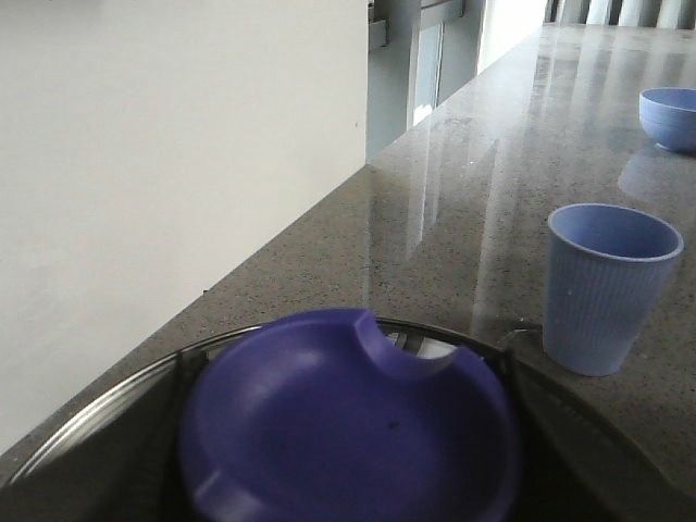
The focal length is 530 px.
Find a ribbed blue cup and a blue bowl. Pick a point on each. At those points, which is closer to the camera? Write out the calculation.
Ribbed blue cup: at (604, 287), depth ~ 34.4 cm
Blue bowl: at (669, 114), depth ~ 76.5 cm
Comparison: 34.4 < 76.5
Closer to the camera: ribbed blue cup
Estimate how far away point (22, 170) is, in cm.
30.1
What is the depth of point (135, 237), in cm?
38.5
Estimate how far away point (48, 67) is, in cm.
30.4
